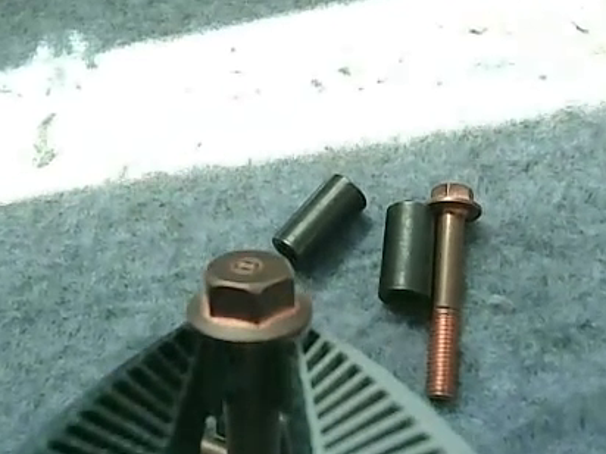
Q1. Please determine how far apart the spot at 527,294 and the copper-coloured bolt located at 249,296 are.
A1. The distance is about 16 cm.

Q2. Please determine how far apart the spot at 471,44 and the spot at 419,420 are.
A2. The distance is about 23 cm.

Q3. Please determine how far apart the spot at 94,432 and the spot at 266,348 are.
A3. The distance is about 3 cm.

Q4. Please determine how far apart the spot at 356,441 and the spot at 58,351 are.
A4. The distance is about 18 cm.

